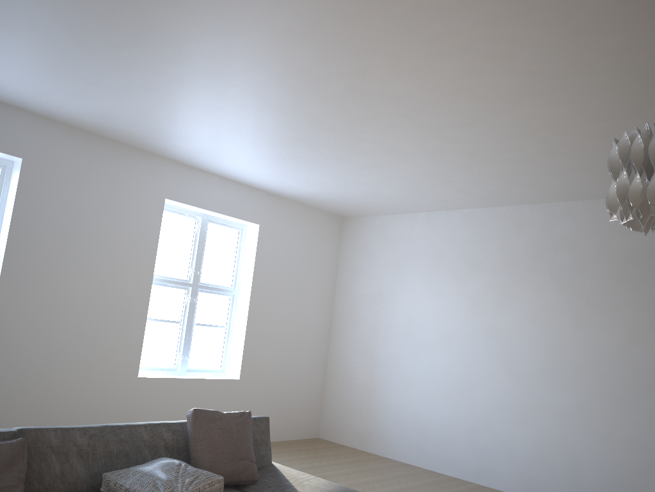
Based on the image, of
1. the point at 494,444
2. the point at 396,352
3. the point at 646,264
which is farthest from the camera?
the point at 396,352

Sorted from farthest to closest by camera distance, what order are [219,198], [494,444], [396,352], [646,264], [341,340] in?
[341,340]
[396,352]
[219,198]
[494,444]
[646,264]

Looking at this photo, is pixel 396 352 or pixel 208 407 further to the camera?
pixel 396 352

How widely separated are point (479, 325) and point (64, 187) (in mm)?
4141

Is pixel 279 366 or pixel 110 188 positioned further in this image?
pixel 279 366

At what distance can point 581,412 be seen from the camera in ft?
16.5

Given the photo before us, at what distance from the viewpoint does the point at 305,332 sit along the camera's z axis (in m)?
6.88

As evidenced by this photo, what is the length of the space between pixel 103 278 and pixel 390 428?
346 cm

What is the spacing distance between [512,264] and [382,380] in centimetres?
200

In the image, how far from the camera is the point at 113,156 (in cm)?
513

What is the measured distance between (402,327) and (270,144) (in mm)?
2805

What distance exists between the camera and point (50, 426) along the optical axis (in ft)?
8.48

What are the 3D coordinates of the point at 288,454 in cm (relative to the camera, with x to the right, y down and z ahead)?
(-40, 208, 592)

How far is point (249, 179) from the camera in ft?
19.6

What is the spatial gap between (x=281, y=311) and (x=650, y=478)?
12.8 ft

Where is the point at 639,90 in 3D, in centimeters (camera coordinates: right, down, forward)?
(170, -90, 310)

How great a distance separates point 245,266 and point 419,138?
2913 millimetres

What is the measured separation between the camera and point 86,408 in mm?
4925

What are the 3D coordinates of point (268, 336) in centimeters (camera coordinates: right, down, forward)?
(-67, 93, 646)

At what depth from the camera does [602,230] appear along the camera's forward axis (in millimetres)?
5182

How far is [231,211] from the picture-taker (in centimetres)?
610

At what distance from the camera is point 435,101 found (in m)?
3.54

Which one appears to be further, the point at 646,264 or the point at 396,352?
the point at 396,352
